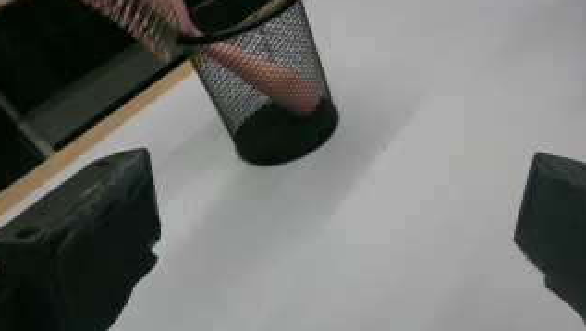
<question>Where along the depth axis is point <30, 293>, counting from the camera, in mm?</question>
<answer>65 millimetres</answer>
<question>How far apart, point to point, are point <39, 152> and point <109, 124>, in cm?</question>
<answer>127 centimetres</answer>
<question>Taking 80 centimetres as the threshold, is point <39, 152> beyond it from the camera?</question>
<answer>yes</answer>
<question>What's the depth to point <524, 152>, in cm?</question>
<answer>22 centimetres</answer>
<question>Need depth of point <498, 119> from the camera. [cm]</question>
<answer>25 centimetres</answer>
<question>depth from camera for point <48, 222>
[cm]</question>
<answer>7 centimetres</answer>
